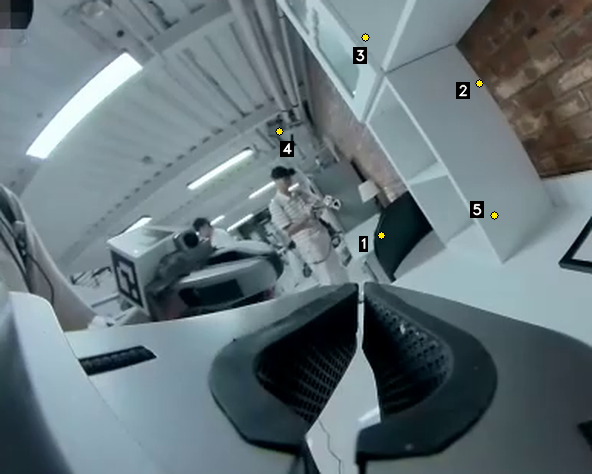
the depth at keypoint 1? 72.1 cm
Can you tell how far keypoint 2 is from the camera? 34.0 cm
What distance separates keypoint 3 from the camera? 36.7 cm
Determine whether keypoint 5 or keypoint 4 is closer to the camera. Keypoint 5
